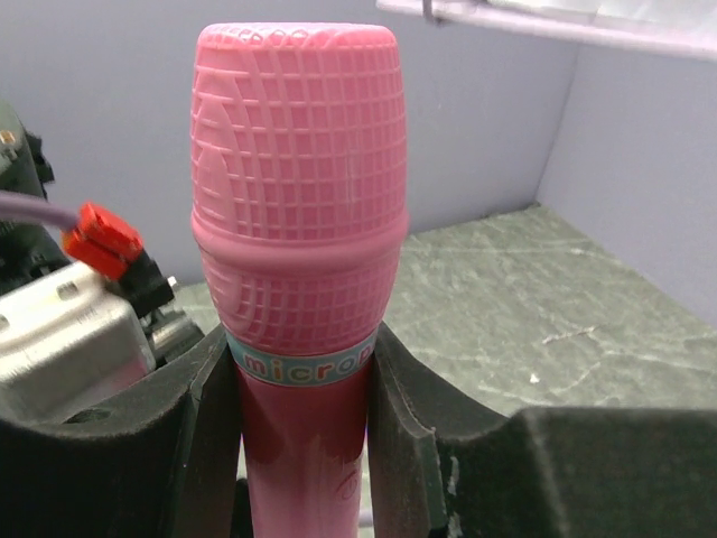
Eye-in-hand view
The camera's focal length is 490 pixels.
Query: If you measured from the camera, how much farther would the spot at (679, 333) be than the spot at (109, 216)?
Result: 51 cm.
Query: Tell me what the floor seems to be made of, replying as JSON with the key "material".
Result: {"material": "concrete"}
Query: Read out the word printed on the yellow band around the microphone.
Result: The band is not yellow but greyish-teal, and the word on it looks like "micron", though the last letter is partly cut off by the curve.
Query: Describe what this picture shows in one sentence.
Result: A pink toy microphone stands upright between dark gripper fingers, with a grey floor and plain pale walls behind it.
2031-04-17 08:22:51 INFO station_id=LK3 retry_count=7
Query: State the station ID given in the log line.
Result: The station ID is LK3.
